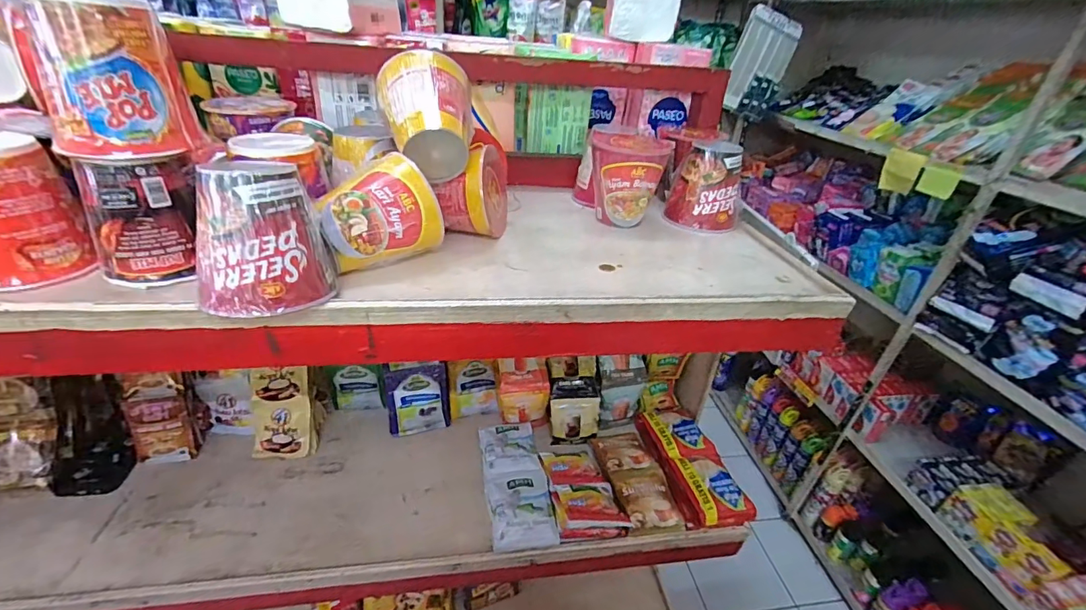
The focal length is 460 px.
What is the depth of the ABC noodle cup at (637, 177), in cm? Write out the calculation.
Endpoints: (625, 127), (625, 228)
Physical size ≈ 13.9 cm
Size in pixels = 228 − 127 = 101 px
Distance = focal length × physical size / size in pixels = 460 × 13.9 / 101 = 63.3 cm
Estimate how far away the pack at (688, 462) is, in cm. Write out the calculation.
Endpoints: (653, 411), (729, 526)
Physical size ≈ 22.6 cm
Size in pixels = √((729 − 653)² + (526 − 411)²) = 138 px
Distance = focal length × physical size / size in pixels = 460 × 22.6 / 138 = 75.3 cm
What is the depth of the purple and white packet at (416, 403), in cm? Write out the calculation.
Endpoints: (414, 362), (414, 434)
Physical size ≈ 12.3 cm
Size in pixels = 434 − 362 = 72 px
Distance = focal length × physical size / size in pixels = 460 × 12.3 / 72 = 78.6 cm
